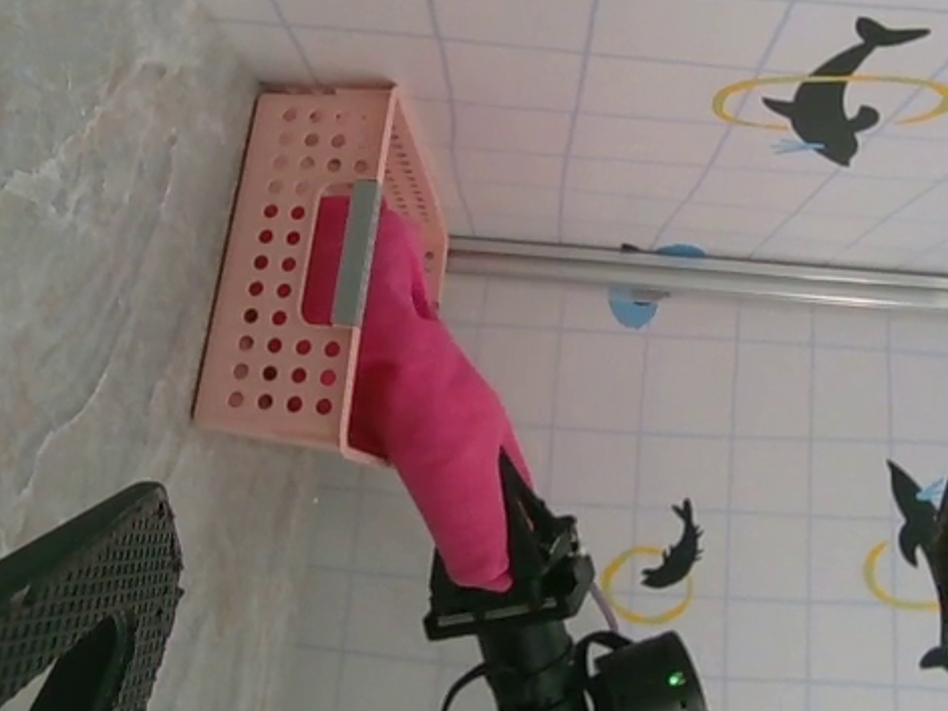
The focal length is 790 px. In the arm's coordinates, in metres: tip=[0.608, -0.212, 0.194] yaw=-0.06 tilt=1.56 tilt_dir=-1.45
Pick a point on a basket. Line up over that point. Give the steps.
Basket: at (286, 307)
Spot straight below the gripper: left of the picture
Error right in the picture ≈ -0.095 m, ignoring height (the point only appears right of the landing spot because of the viewpoint)
Error up in the picture ≈ -0.306 m
Picture right, in the arm's axes = (cos(yaw), sin(yaw)) = (cos(-0.06), sin(-0.06)) = (0.998, -0.060)
Picture up, in the arm's axes = (-sin(yaw), cos(yaw)) = (0.060, 0.998)
Move = error right × picture right + error up × picture up = -0.095 × (0.998, -0.060) + (-0.306) × (0.060, 0.998) = (-0.113, -0.300) m
New position = tip + move = (0.608, -0.212) + (-0.113, -0.300) = (0.495, -0.512) m
Distance to move = √((-0.113)² + (-0.300)²) = 0.321 m
Lined up to begin with (within 0.02 m)? 0.321 ≥ 0.02, so no
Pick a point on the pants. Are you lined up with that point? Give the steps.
Pants: at (429, 428)
Spot straight below the gripper: left of the picture
Error right in the picture ≈ -0.155 m, ignoring height (the point only appears right of the landing spot because of the viewpoint)
Error up in the picture ≈ -0.297 m
Picture right, in the arm's axes = (cos(yaw), sin(yaw)) = (cos(-0.06), sin(-0.06)) = (0.998, -0.060)
Picture up, in the arm's axes = (-sin(yaw), cos(yaw)) = (0.060, 0.998)
Move = error right × picture right + error up × picture up = -0.155 × (0.998, -0.060) + (-0.297) × (0.060, 0.998) = (-0.173, -0.287) m
New position = tip + move = (0.608, -0.212) + (-0.173, -0.287) = (0.435, -0.499) m
Distance to move = √((-0.173)² + (-0.287)²) = 0.335 m
Lined up (within 0.02 m)? 0.335 ≥ 0.02, so no
